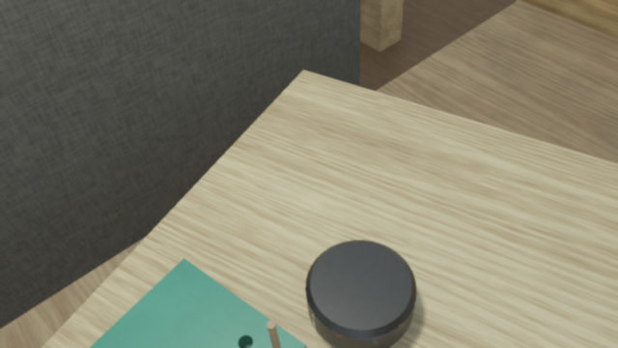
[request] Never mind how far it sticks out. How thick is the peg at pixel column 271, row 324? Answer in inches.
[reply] 0.2
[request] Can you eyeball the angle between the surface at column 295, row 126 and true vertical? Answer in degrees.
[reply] 90
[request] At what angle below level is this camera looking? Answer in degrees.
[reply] 47
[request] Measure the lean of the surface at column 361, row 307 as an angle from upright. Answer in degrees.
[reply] 90
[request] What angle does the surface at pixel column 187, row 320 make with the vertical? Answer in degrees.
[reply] 90
